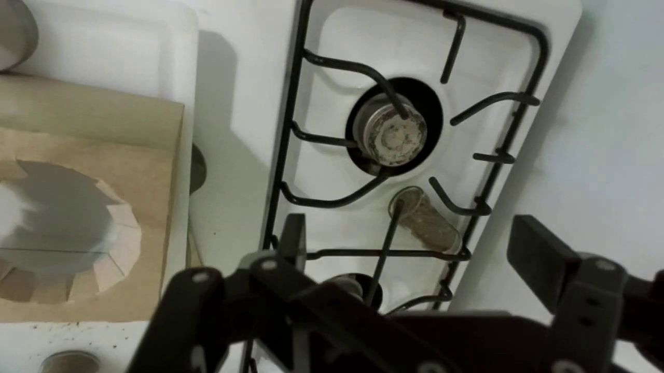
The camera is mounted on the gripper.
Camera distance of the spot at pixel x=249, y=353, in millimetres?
422 millimetres
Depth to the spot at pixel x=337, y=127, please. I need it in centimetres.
34.6 centimetres
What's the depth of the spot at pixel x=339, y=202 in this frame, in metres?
0.363 metres
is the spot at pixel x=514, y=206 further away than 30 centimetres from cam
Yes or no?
yes
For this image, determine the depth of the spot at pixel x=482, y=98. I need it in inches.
14.6 inches
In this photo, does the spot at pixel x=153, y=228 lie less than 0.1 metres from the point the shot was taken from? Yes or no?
no
